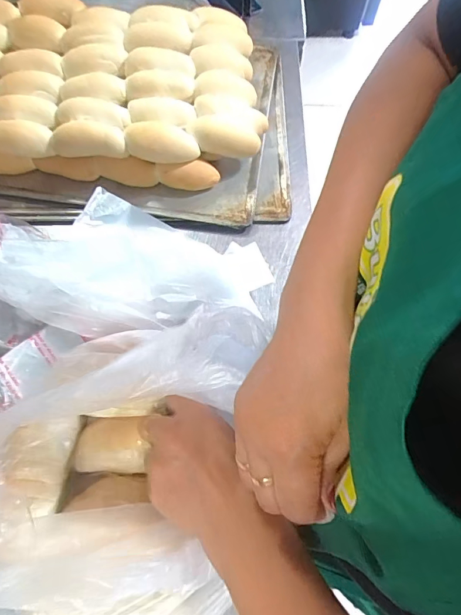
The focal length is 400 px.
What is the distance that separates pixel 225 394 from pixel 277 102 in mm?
476

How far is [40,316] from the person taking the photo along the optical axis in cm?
45.2

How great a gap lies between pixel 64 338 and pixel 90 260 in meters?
0.092

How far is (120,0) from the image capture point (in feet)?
2.287

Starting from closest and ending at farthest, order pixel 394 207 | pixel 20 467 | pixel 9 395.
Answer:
pixel 394 207 < pixel 20 467 < pixel 9 395

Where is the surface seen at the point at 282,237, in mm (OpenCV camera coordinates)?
(67, -90, 509)

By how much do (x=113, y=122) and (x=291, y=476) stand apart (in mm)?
456

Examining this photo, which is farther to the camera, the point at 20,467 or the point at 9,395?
the point at 9,395

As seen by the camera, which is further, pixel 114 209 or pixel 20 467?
pixel 114 209

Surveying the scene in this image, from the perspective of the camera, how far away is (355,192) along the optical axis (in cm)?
24.0

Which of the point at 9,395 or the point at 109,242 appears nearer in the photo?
the point at 9,395

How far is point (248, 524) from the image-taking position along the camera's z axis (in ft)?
0.827

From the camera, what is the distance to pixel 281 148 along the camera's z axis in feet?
1.839

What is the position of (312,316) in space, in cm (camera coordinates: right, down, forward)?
(4.5, 0.5, 21.8)

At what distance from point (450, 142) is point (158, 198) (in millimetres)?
400

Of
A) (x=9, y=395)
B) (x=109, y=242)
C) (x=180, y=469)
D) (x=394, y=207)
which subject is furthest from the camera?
(x=109, y=242)

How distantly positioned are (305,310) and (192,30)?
48.8cm

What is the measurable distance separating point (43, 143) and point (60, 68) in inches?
4.48

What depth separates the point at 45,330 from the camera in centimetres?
45.2

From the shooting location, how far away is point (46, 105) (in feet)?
1.606

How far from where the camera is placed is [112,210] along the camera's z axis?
0.478 meters

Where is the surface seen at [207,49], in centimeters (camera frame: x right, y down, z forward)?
(-2.9, -33.4, 51.4)

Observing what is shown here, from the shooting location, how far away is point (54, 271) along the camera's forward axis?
0.412 m
